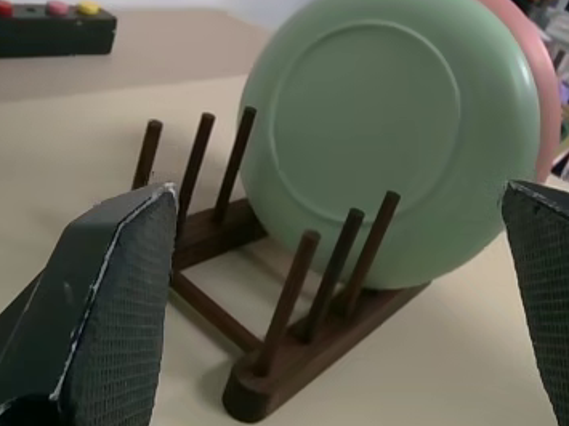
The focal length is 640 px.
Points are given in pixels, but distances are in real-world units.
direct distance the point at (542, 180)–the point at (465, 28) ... 9.8 cm.
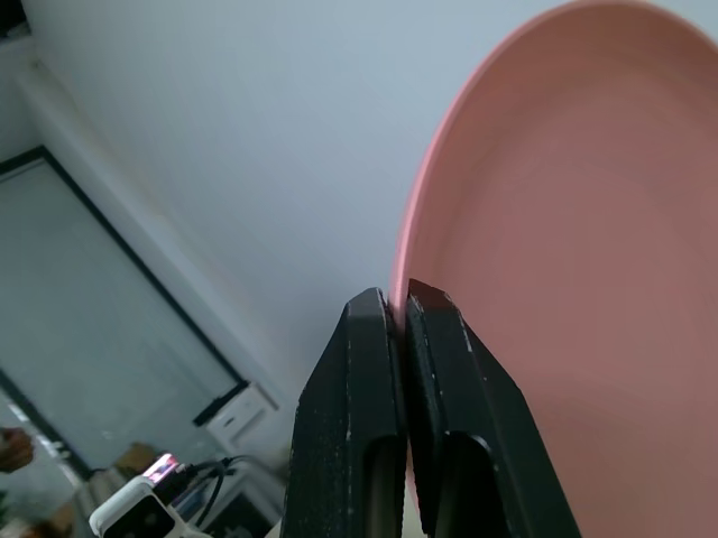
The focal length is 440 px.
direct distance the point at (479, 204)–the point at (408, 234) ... 4.4 cm.
